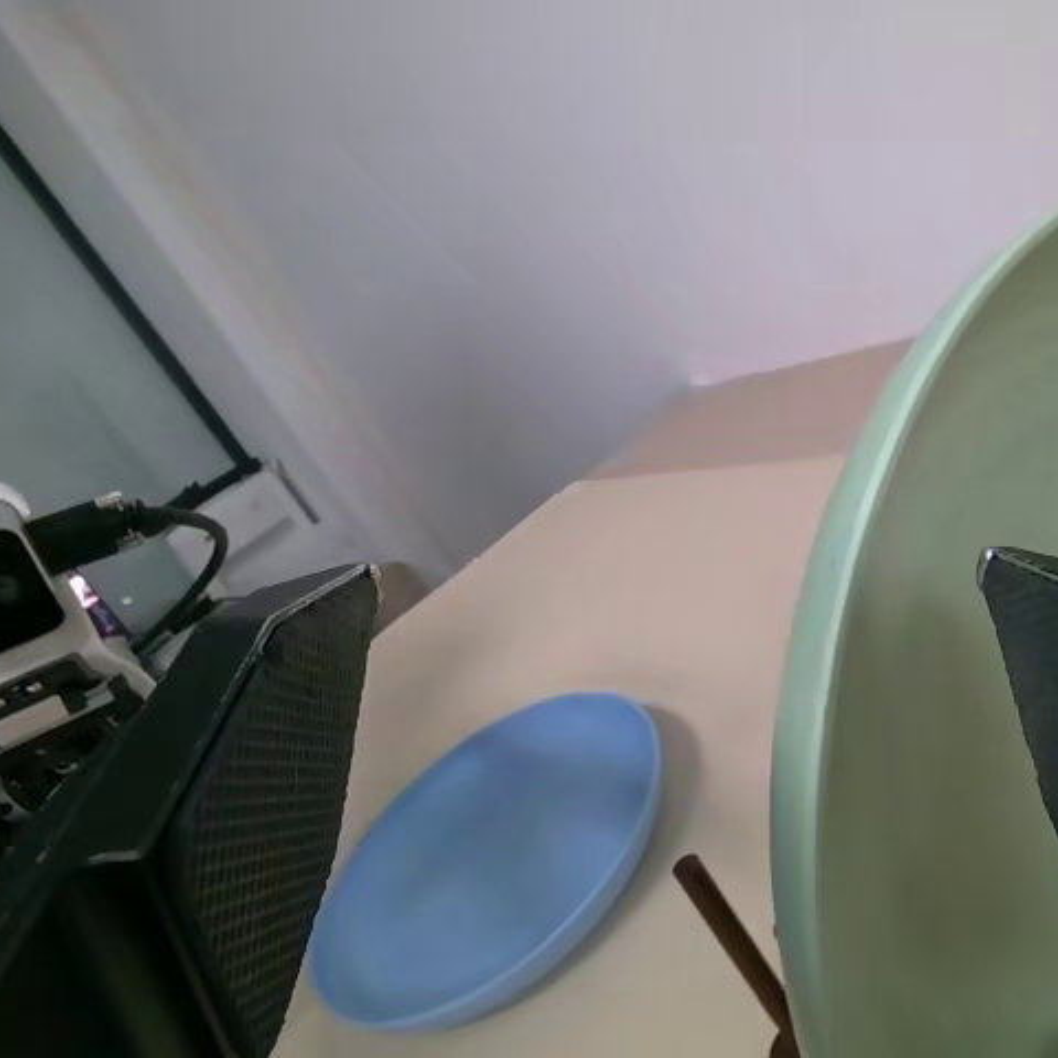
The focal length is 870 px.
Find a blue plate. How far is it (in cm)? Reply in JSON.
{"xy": [497, 860], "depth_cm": 42.6}
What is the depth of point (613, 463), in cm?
90.2
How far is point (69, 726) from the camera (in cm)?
26.4
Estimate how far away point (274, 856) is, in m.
0.071
